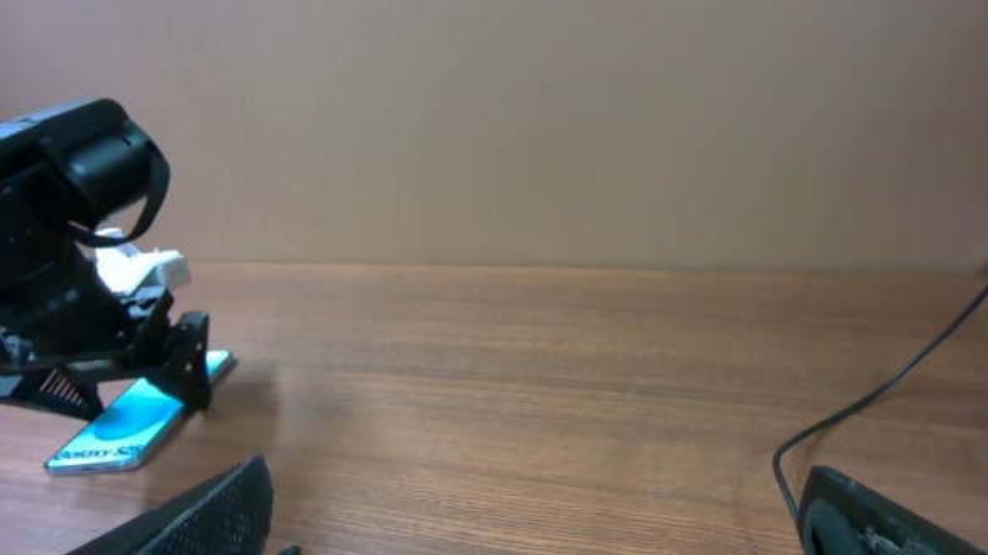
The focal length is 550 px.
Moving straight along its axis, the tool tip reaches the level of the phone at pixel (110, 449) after 23 cm.
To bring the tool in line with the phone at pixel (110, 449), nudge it left.
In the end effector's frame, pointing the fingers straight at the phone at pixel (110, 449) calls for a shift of 30 cm left and 19 cm down.
